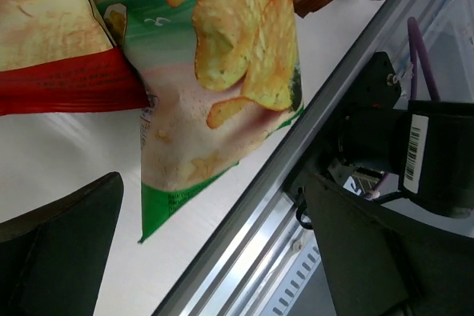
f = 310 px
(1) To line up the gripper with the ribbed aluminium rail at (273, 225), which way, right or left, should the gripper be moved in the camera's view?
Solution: right
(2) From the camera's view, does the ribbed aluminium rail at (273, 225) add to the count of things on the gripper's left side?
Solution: no
